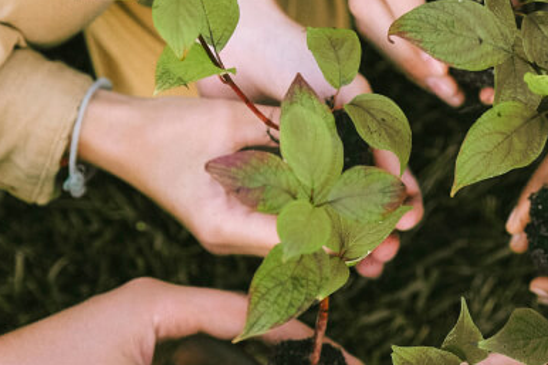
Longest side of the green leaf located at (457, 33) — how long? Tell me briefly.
42 millimeters, roughly.
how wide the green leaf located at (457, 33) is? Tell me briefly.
roughly 23 millimeters
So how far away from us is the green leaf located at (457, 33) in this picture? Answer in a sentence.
The camera is 411 millimeters from the green leaf located at (457, 33).
